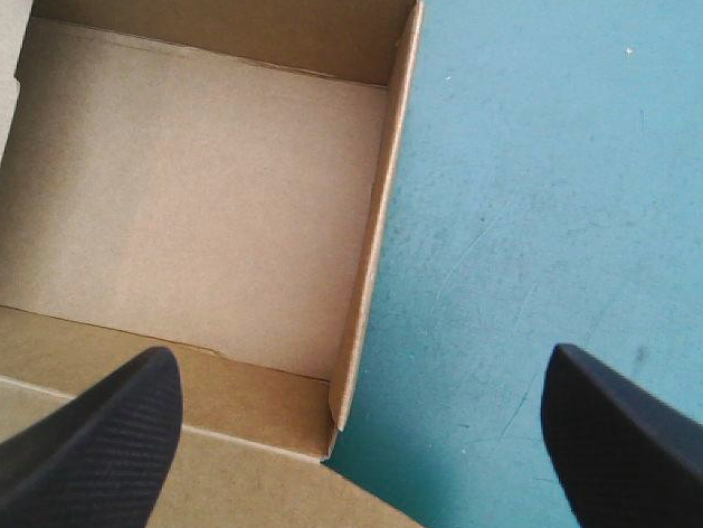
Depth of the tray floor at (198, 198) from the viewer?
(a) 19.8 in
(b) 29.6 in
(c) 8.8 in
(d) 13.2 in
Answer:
(d) 13.2 in
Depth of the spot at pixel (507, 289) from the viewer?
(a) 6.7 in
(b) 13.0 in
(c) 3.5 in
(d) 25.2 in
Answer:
(b) 13.0 in
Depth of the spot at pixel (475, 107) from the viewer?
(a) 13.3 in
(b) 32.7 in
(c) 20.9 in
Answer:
(a) 13.3 in
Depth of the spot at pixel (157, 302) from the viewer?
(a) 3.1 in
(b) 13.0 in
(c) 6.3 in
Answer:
(b) 13.0 in
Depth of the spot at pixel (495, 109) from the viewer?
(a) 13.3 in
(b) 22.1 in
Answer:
(a) 13.3 in
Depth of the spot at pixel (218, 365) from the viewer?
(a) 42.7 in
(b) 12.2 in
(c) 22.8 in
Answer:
(b) 12.2 in
